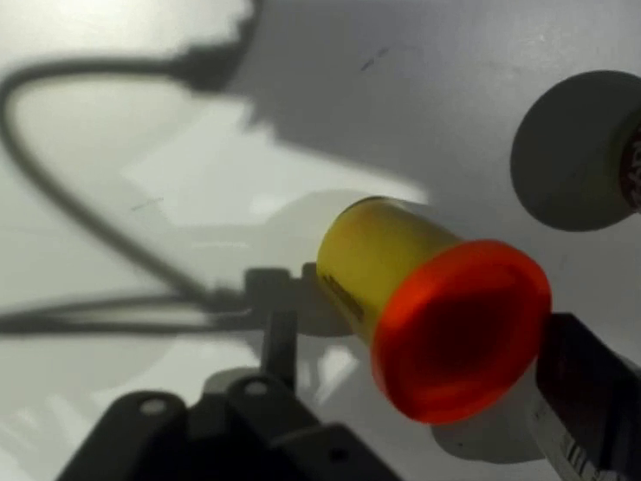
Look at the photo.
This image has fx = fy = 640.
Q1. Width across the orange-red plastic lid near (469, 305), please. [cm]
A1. roughly 4.8 cm

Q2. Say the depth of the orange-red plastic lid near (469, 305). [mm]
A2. Roughly 157 mm from the viewpoint.

